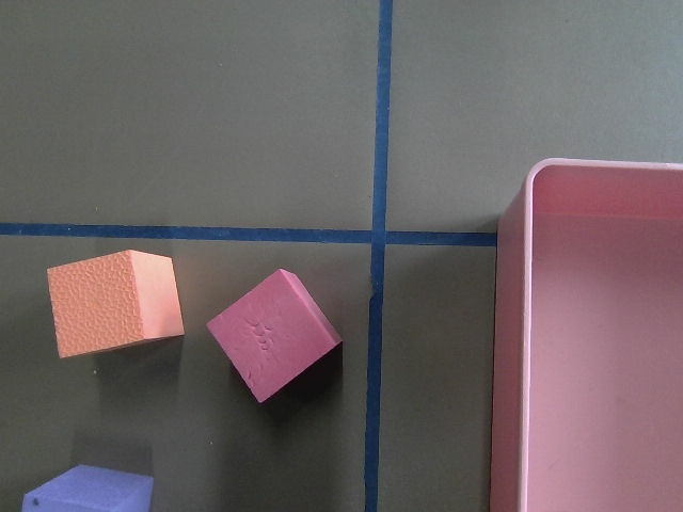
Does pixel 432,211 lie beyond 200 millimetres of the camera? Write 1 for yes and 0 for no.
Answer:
1
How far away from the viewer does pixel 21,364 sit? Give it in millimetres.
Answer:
383 millimetres
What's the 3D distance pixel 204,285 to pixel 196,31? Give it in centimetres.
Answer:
20.5 centimetres
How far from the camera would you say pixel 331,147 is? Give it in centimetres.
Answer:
38.0 centimetres
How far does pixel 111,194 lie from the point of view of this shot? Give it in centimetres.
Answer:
39.0 centimetres
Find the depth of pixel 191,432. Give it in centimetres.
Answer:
36.8 centimetres
